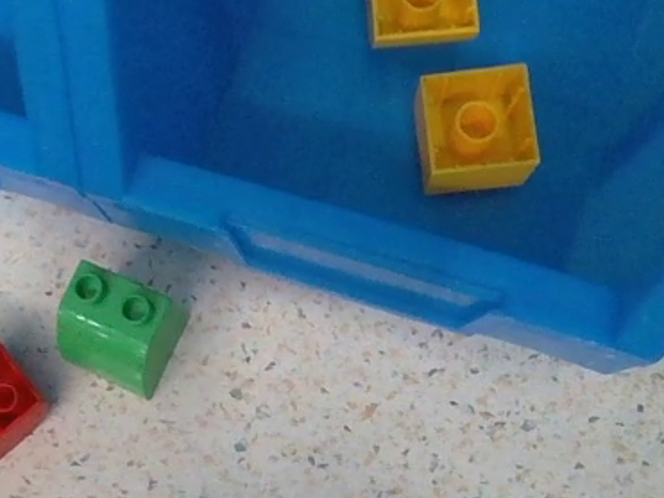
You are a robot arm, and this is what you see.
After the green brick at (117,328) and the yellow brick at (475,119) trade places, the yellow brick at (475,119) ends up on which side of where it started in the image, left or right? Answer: Left
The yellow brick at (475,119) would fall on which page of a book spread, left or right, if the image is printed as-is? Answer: Right
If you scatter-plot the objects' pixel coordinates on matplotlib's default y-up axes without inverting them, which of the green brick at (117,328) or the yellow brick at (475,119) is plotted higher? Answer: The green brick
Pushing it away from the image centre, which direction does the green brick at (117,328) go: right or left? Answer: Left
